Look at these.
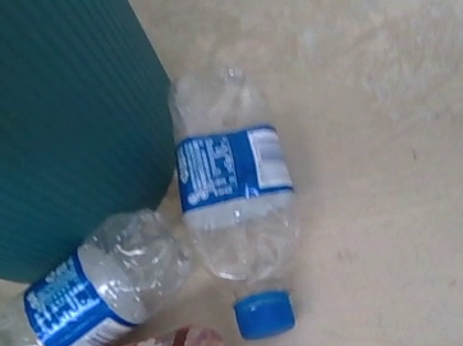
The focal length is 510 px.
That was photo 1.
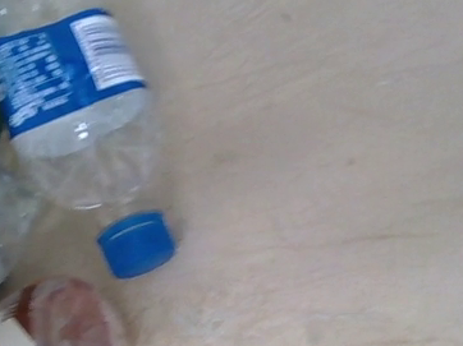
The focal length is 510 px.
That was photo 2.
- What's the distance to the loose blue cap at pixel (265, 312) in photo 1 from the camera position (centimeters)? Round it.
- I'd say 26 cm.
